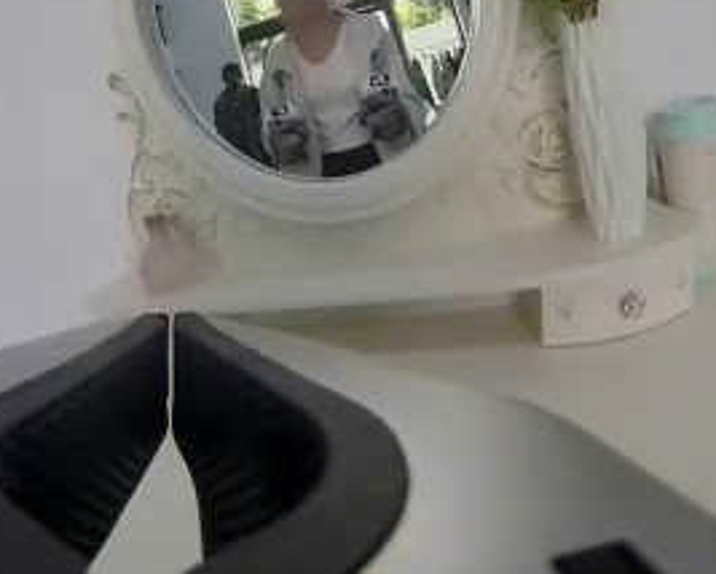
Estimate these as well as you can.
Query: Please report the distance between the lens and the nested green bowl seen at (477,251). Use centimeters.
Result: This photo doesn't show any nested green bowl.
Query: distance from camera to pixel (392,223) in centimeters?
Result: 53.1 centimetres.
